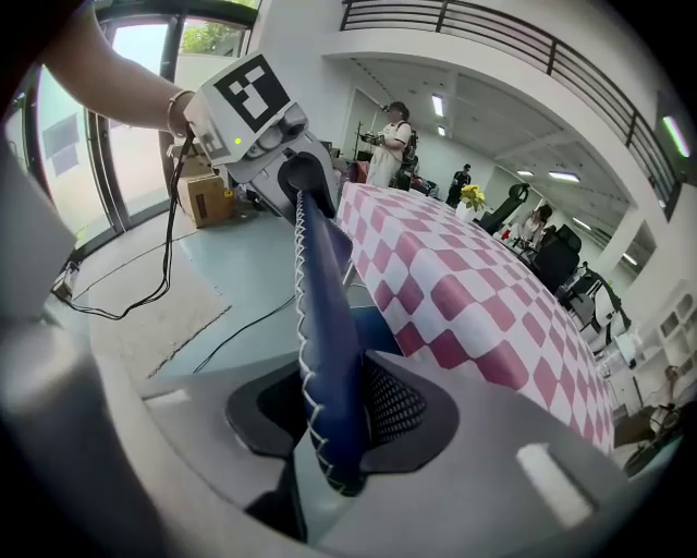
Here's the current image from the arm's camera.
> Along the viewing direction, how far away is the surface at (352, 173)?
10.4 ft.
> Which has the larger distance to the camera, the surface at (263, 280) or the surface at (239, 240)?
The surface at (239, 240).
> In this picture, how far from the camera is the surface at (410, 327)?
1.2 ft.
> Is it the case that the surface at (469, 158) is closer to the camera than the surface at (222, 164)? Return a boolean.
False
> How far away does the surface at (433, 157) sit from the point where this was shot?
15.4 ft.
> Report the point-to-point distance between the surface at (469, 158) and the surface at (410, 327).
21.9 ft.
